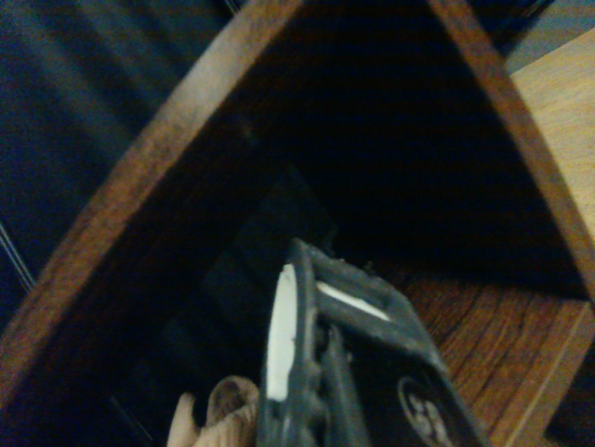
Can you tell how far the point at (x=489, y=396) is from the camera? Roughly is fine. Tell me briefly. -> 11 centimetres or so.
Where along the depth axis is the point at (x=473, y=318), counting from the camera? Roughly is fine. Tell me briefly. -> 14 centimetres, roughly.
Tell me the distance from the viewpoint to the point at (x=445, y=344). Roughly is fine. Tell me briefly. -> It's roughly 14 centimetres from the lens.
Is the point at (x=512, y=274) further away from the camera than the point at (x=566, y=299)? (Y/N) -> Y
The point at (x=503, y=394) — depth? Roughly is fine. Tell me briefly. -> Its depth is about 11 centimetres.
